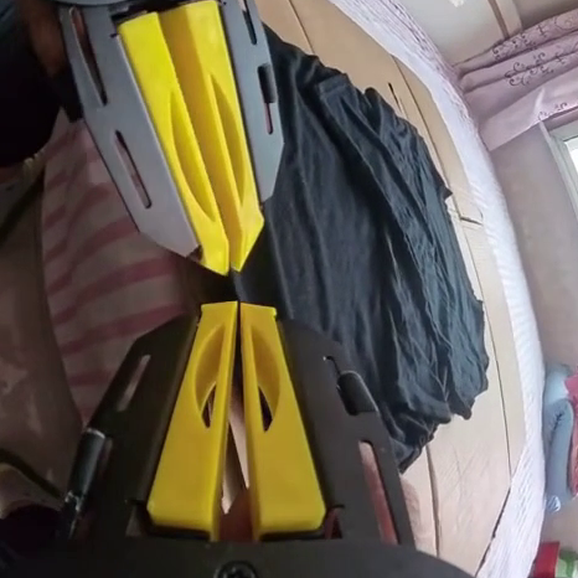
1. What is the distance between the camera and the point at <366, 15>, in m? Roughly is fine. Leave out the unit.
1.11
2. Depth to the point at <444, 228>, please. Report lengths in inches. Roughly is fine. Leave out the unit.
31
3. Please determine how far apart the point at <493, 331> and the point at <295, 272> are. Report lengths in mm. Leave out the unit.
889
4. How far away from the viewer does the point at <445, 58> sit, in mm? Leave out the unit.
2158
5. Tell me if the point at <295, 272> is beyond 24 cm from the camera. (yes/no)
Yes.
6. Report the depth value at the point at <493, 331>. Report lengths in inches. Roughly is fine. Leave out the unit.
39
